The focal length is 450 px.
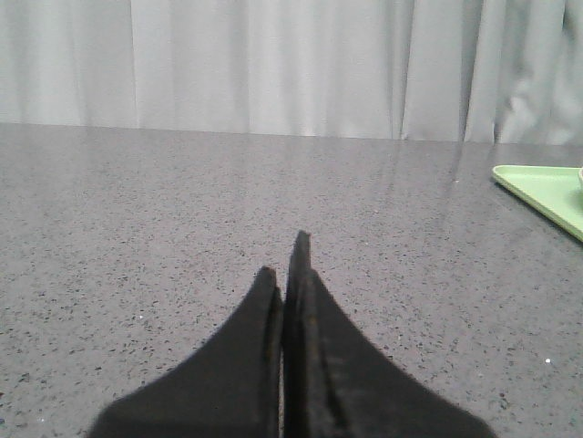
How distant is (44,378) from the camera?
220mm

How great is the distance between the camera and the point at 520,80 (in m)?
0.754

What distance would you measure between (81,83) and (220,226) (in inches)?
18.46

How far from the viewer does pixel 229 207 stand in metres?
0.439

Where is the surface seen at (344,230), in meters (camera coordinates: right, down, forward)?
(0.047, 0.028, 0.401)

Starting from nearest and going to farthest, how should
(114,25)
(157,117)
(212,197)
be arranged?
(212,197)
(114,25)
(157,117)

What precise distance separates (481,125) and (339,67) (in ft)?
0.876

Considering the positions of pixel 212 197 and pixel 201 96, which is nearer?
pixel 212 197

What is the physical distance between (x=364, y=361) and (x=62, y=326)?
0.778 ft

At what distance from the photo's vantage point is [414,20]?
0.705 metres

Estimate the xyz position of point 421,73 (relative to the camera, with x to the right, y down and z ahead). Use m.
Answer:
(0.211, -0.205, 0.736)

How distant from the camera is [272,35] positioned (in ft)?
2.312

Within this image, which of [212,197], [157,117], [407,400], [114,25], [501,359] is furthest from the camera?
[157,117]

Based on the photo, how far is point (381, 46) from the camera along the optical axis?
2.371ft

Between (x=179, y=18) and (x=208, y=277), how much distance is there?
51.0cm

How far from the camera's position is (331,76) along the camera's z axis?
0.733 meters

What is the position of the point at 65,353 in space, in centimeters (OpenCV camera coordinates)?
(-12.0, 8.1, 23.7)

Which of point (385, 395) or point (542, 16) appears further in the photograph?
point (542, 16)

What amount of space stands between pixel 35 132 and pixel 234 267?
0.525 meters

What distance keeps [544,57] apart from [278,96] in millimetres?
439

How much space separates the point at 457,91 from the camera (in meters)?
0.750

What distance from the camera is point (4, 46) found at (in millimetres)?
696

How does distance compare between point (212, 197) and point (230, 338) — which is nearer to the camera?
point (230, 338)
